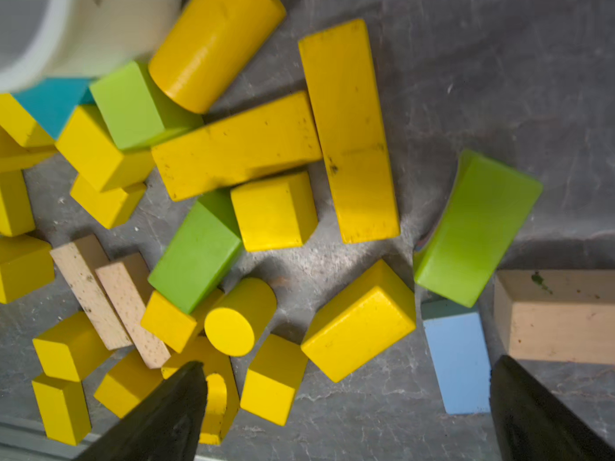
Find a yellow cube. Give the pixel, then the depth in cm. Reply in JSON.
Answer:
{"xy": [271, 380], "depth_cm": 17.8}

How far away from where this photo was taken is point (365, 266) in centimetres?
16.9

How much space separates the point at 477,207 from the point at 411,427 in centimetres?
15.6

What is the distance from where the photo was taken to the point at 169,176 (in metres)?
0.169

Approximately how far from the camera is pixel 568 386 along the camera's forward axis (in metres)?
0.156

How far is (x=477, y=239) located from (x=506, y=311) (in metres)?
0.040

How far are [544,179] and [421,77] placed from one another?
0.239 ft

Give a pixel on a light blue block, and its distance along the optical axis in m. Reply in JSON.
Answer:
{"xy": [458, 358], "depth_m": 0.154}

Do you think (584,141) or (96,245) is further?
(96,245)

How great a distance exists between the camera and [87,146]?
16.1 centimetres

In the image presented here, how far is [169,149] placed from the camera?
163mm

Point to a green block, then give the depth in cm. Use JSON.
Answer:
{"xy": [477, 230], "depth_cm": 11.6}

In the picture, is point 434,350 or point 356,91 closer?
point 356,91

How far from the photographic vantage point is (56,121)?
0.162 meters

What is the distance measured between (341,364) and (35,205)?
0.232 metres

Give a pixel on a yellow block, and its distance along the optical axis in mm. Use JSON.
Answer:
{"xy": [358, 321], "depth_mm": 149}

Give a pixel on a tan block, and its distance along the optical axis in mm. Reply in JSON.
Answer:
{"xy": [583, 316], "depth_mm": 113}

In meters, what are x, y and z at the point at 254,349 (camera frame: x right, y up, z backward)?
(-0.035, -0.076, -0.215)

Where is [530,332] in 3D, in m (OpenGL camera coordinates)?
(0.099, -0.042, -0.123)

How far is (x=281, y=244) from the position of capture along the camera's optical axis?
14.7cm

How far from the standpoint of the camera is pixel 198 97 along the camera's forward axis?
143 mm
